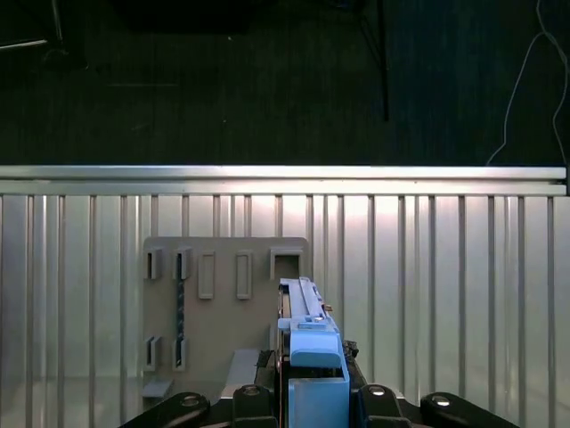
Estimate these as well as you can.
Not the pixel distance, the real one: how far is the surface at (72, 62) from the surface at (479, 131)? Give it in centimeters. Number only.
150.0

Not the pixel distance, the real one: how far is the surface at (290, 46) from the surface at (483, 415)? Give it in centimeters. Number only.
135.8

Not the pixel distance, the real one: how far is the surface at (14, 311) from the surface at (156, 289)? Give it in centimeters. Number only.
18.6

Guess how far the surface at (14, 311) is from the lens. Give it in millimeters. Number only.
444

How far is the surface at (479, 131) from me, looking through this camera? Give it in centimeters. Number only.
128.6

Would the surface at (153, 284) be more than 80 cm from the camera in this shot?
no

